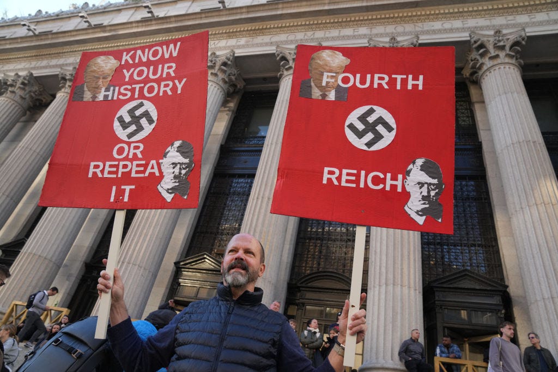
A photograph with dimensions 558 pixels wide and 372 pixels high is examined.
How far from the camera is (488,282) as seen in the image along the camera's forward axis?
448 inches

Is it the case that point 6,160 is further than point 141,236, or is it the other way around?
point 6,160

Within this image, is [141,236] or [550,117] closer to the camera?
[141,236]

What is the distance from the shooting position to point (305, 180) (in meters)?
4.18

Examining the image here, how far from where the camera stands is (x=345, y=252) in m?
14.0

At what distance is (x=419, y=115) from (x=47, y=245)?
14985 mm

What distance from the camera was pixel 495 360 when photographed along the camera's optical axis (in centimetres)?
682

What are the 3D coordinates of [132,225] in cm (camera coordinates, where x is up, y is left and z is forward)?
(-144, 541, 1345)

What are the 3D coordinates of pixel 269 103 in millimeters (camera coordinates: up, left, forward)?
(4434, 514, 19688)

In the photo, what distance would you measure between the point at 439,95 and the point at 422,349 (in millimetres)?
6565

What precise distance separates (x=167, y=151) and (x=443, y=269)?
11504mm

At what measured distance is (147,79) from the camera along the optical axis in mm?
4914

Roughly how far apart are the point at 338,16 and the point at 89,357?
17.1 meters

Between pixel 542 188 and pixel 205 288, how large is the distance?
1160 cm

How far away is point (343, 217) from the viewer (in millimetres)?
3873

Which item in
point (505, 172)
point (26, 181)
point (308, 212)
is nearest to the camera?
point (308, 212)

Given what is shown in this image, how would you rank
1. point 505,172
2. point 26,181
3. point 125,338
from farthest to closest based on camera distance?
point 26,181, point 505,172, point 125,338

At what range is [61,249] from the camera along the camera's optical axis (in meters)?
14.7

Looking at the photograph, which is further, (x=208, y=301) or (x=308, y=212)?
(x=308, y=212)

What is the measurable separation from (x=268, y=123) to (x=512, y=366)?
48.6ft

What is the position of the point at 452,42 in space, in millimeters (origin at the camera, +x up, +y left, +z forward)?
(5862, -7099, 14945)

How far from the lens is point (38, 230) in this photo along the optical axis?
576 inches

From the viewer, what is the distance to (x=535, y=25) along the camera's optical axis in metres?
14.2
